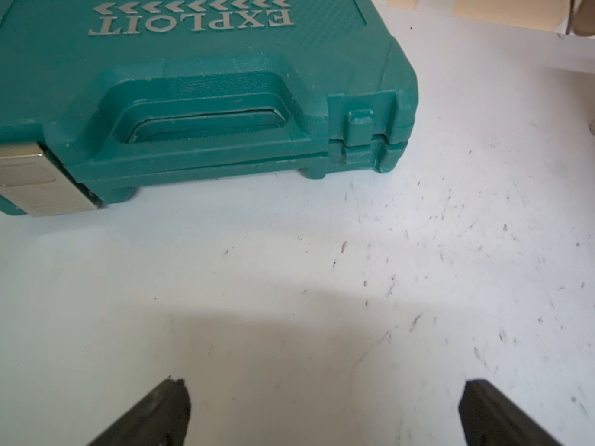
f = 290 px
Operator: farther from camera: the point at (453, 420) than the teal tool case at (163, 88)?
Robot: no
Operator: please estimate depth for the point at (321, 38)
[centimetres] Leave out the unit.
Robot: 18
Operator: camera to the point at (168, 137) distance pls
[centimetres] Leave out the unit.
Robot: 18
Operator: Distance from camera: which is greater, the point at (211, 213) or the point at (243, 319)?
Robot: point at (211, 213)
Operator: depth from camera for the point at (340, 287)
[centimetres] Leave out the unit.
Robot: 16
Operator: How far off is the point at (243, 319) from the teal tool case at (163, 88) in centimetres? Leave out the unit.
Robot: 12
